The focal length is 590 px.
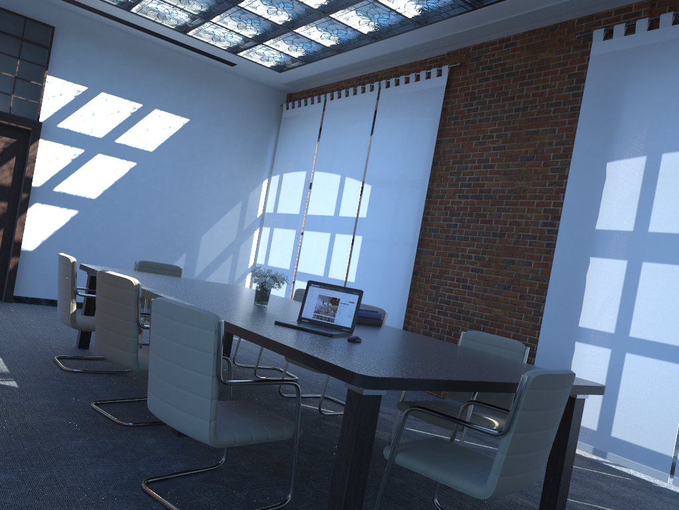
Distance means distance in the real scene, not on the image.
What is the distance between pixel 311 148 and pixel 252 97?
1512 millimetres

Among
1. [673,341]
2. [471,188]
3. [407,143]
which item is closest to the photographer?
[673,341]

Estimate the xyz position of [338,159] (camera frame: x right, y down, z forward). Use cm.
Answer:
(-1, -170, 844)

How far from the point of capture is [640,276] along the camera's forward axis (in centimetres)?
482

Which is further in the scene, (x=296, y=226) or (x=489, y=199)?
(x=296, y=226)

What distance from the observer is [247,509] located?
2775mm

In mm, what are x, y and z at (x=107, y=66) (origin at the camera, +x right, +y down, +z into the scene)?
(-3269, -2992, 8288)

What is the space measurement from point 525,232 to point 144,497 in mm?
4430

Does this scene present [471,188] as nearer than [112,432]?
No

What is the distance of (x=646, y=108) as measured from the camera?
16.3ft

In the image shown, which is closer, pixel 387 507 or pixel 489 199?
pixel 387 507

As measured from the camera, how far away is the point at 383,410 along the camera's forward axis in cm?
535

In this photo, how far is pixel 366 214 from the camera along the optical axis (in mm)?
7766

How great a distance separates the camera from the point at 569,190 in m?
5.44

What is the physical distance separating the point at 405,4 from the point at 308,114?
3.38 m

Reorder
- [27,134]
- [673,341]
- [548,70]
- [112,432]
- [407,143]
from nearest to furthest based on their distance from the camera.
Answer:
[112,432] → [673,341] → [548,70] → [407,143] → [27,134]

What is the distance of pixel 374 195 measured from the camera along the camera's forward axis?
7.68 m

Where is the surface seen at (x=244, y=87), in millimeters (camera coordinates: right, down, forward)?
(-1547, -3092, 9550)

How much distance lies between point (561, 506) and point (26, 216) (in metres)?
7.36

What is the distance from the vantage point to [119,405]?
13.4 ft

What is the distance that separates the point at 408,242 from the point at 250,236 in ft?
12.1

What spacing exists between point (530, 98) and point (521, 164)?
684 millimetres

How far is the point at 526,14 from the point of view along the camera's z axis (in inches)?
228
